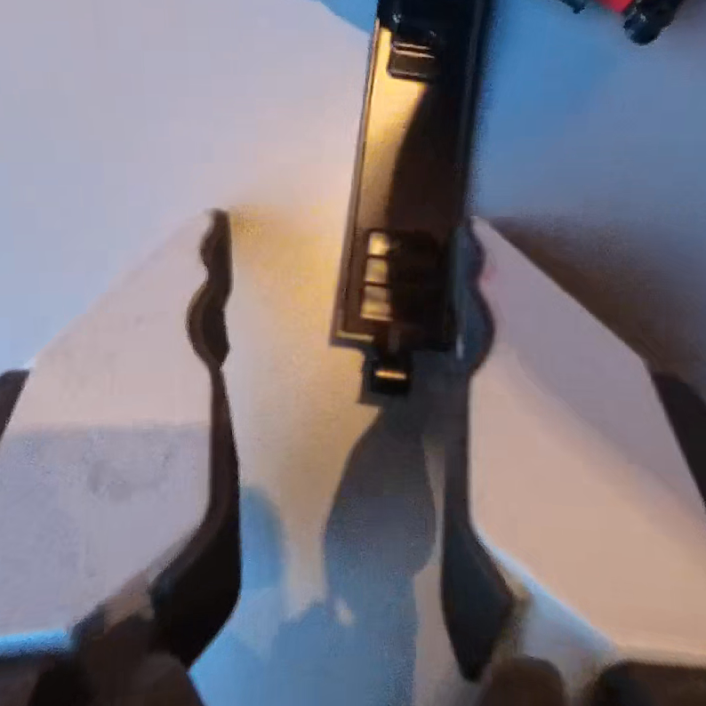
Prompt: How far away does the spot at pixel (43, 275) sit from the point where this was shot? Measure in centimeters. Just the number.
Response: 15.0

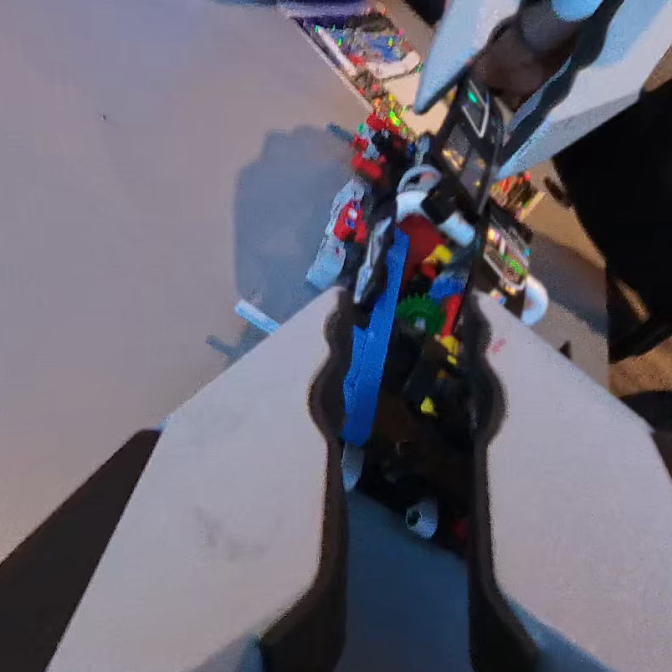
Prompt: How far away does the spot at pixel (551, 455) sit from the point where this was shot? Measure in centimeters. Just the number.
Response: 8.6

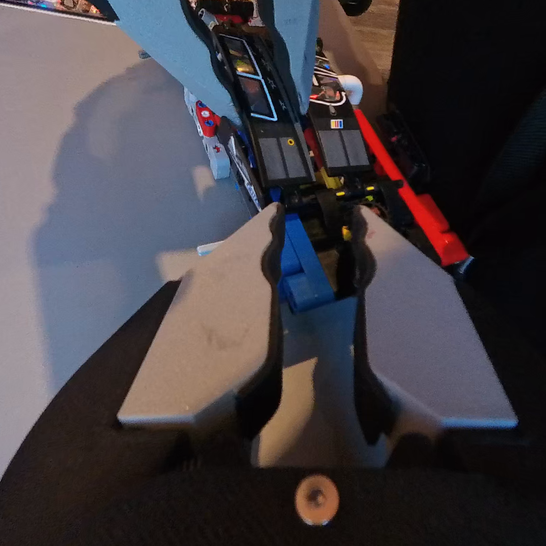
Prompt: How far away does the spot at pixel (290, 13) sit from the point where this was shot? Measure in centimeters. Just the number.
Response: 11.9

